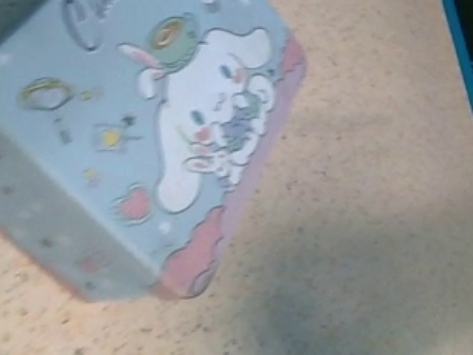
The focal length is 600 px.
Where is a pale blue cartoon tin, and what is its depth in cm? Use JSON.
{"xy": [108, 135], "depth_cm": 23.8}
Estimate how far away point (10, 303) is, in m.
0.265
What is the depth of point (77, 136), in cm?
22.8
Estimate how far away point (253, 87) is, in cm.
31.4
